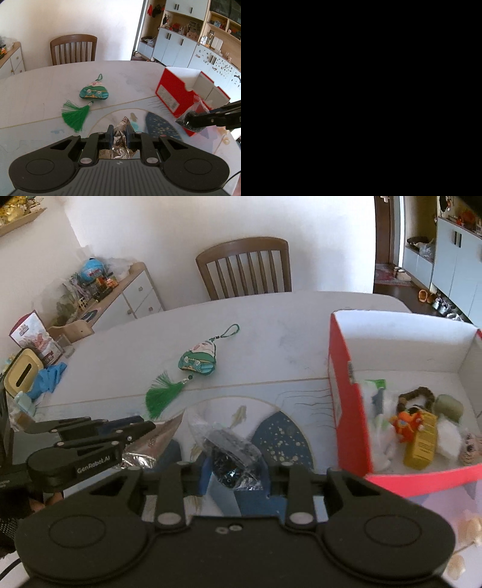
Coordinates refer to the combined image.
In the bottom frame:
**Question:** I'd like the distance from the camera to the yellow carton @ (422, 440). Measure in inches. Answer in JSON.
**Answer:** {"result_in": 7.9}

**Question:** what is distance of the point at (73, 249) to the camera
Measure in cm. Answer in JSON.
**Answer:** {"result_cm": 81.8}

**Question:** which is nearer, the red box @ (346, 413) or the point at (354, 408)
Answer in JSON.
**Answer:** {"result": "point at (354, 408)"}

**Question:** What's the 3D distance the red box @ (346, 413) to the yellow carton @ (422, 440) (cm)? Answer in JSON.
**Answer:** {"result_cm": 11.5}

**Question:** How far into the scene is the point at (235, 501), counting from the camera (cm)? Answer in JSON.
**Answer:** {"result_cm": 25.4}

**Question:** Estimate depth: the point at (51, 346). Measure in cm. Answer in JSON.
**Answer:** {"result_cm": 61.7}

